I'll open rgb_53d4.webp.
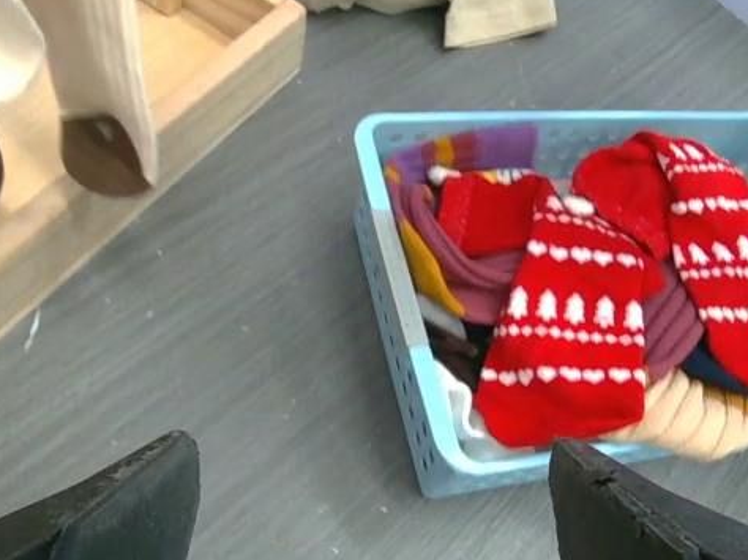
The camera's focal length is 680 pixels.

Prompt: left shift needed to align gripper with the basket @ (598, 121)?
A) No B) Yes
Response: A)

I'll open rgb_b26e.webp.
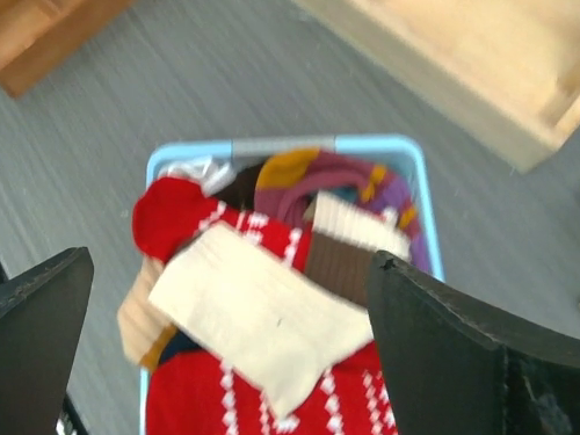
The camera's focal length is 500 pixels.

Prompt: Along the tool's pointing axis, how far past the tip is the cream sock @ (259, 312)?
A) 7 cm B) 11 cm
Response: A)

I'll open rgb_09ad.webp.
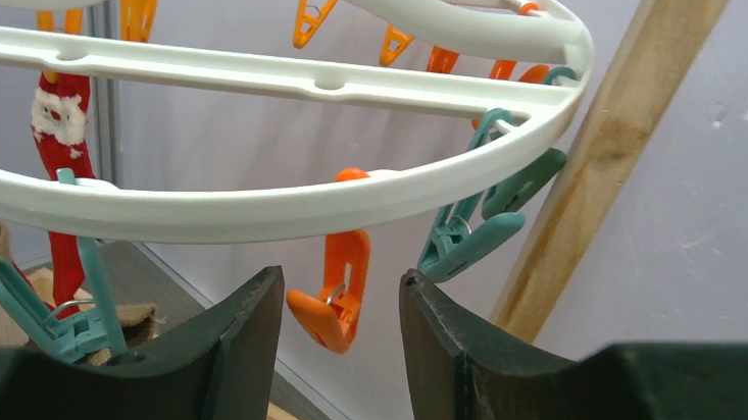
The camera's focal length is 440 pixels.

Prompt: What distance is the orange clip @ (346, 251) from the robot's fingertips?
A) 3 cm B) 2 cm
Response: B)

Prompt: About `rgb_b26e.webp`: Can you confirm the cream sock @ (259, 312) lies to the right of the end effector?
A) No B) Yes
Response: B)

